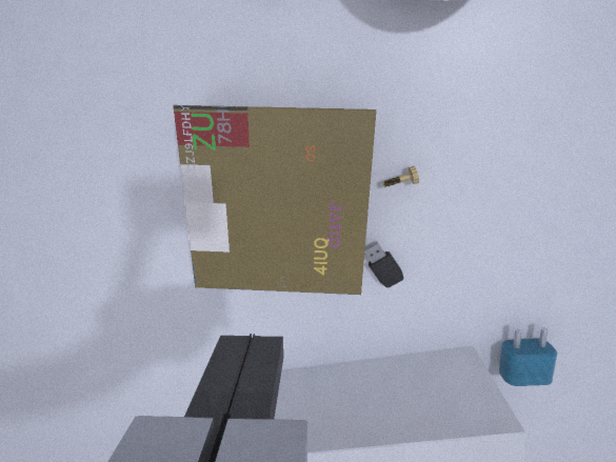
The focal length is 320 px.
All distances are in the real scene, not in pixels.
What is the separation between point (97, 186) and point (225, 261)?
0.118 meters

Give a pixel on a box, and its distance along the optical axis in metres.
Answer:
(276,196), 0.181 metres

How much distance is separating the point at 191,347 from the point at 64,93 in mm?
213

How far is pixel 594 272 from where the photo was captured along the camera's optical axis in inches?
9.08

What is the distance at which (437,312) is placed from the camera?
251 millimetres

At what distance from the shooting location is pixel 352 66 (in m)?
0.192

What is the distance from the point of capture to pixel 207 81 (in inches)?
7.89

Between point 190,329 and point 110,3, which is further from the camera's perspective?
point 190,329

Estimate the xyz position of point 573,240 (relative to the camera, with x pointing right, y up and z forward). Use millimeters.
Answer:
(189, -7, 223)

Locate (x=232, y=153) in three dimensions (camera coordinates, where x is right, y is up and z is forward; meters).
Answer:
(-0.042, 0.043, 0.173)

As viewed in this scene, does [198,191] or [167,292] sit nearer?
[198,191]

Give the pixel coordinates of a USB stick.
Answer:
[383, 265]

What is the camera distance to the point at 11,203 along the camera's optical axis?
9.48 inches

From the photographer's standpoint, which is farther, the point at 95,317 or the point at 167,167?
the point at 95,317

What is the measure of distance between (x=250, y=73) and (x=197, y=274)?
131 millimetres

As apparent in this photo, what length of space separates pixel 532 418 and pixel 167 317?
332mm

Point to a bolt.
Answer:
(403, 178)

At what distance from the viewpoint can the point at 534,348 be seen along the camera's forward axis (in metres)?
0.243

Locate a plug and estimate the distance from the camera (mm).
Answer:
[528, 360], 238 mm

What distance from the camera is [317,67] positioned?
0.193m

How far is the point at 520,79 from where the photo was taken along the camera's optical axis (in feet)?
0.618
